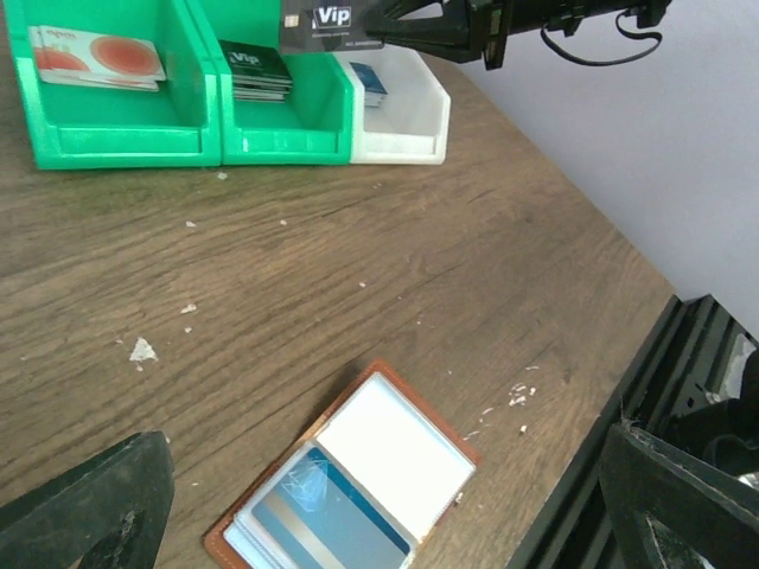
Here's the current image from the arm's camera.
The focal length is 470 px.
If the robot collected items in top-down order as shown in the photo, which of the blue card located at (320, 522) or the black Vip card located at (318, 18) would be collected earlier?
=> the black Vip card
Taking the top-left corner as the origin, which would have the maximum y pixel coordinate, the black Vip card located at (318, 18) or the blue card located at (320, 522)?
=> the blue card
